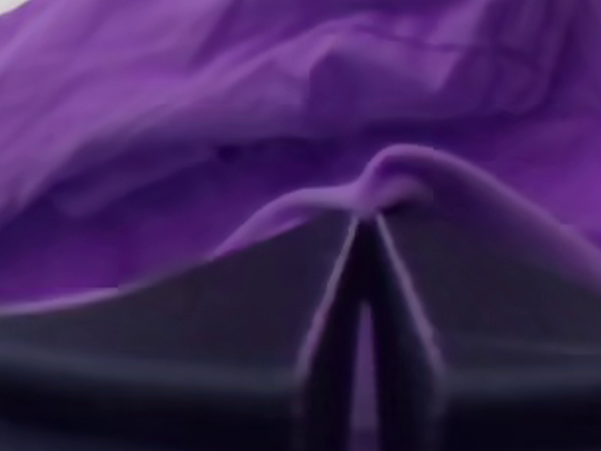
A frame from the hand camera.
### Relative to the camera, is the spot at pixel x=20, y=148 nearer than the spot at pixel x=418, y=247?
no

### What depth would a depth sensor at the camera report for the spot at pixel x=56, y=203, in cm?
25.2 cm

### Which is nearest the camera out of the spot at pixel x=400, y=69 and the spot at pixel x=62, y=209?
the spot at pixel x=400, y=69

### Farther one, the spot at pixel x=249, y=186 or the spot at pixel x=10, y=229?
the spot at pixel x=10, y=229

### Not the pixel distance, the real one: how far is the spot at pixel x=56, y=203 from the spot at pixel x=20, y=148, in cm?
2.6 cm

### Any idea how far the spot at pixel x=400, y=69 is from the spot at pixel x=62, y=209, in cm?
14.5 cm

